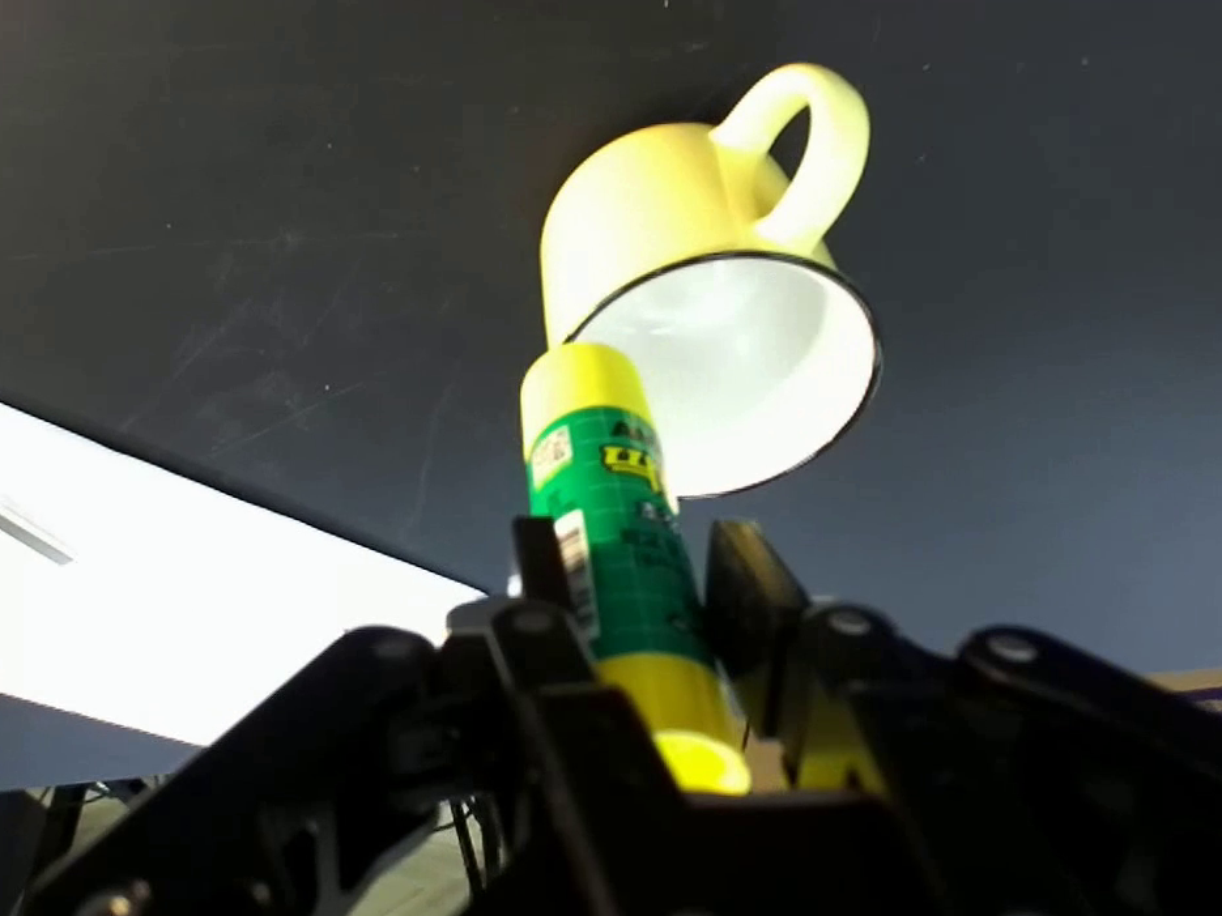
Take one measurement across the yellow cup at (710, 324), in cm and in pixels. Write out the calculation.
Real span ≈ 11.6 cm
Edges: (701, 125), (718, 492)
Span in the image = √((718 − 701)² + (492 − 125)²) = 367 px
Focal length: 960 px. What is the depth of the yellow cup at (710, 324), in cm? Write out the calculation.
Depth = focal length × real span ÷ span in the image = 960 × 11.6 ÷ 367 = 30.3 cm
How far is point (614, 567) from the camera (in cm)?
16.2
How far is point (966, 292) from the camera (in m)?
0.365
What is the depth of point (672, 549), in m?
0.170
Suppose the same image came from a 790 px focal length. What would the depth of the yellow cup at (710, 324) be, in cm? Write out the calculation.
Depth = focal length × real span ÷ span in the image = 790 × 11.6 ÷ 367 = 25.0 cm
